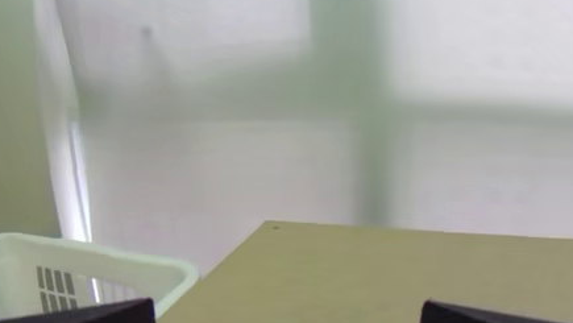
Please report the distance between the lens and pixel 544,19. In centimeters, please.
53.0 centimeters
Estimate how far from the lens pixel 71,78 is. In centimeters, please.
74.8 centimeters
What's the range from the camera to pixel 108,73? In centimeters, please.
72.3 centimeters
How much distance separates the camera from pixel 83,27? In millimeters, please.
718 millimeters
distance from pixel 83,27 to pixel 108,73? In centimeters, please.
10.2 centimeters
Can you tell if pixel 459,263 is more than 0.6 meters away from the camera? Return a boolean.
False
